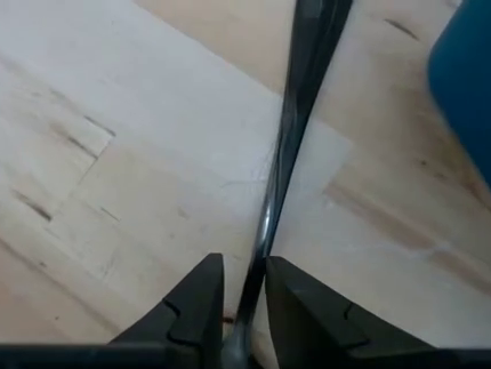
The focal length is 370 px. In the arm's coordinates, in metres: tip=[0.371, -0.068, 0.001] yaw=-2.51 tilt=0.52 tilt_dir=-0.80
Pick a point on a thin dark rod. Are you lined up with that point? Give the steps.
Thin dark rod: at (263, 247)
Where the gripper would land: (247, 271)
Offset right in the picture ≈ 0.005 m
Offset up in the picture ≈ 0.007 m
Picture right, in the arm's axes = (cos(yaw), sin(yaw)) = (cos(-2.51), sin(-2.51)) = (-0.807, -0.590)
Picture up, in the arm's axes = (-sin(yaw), cos(yaw)) = (0.590, -0.807)
Move = offset right * picture right + offset up * picture up = 0.005 * (-0.807, -0.590) + 0.007 * (0.590, -0.807) = (0.000, -0.009) m
Goal = tip + move = (0.371, -0.068) + (0.000, -0.009) = (0.371, -0.077) m
Length of the move = sqrt(0.000^2 + (-0.009)^2) = 0.009 m
Lined up (within 0.02 m)? 0.009 < 0.02, so yes
